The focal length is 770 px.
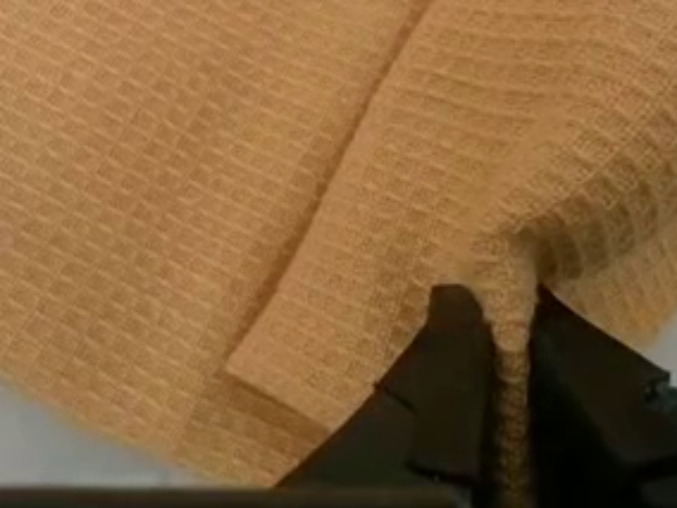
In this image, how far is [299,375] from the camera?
0.123m

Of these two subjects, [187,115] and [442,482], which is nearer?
[442,482]

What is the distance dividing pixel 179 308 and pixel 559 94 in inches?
2.78

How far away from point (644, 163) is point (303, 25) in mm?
68

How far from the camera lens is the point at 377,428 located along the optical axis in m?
0.066

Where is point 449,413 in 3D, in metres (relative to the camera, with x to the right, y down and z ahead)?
(0.010, 0.014, 0.069)

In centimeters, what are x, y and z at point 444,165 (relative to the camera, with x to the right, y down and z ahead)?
(1.6, -1.3, 11.5)

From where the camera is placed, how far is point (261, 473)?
0.433 feet

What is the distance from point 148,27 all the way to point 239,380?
0.063m

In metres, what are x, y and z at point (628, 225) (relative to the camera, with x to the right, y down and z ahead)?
(0.039, -0.004, 0.100)

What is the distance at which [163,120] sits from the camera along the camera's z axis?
135 millimetres

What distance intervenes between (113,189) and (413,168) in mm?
52

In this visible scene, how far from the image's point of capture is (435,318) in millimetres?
91

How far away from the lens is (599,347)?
0.268ft

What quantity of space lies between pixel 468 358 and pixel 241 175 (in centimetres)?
6.7

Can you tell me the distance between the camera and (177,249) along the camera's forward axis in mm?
133

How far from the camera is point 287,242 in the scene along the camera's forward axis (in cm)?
13.3

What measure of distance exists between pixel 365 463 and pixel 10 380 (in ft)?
0.295

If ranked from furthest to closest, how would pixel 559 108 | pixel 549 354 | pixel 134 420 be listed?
pixel 134 420 > pixel 559 108 > pixel 549 354

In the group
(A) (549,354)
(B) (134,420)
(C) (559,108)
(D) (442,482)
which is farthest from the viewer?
(B) (134,420)

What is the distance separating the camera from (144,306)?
0.435ft

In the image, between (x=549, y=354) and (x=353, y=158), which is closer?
(x=549, y=354)
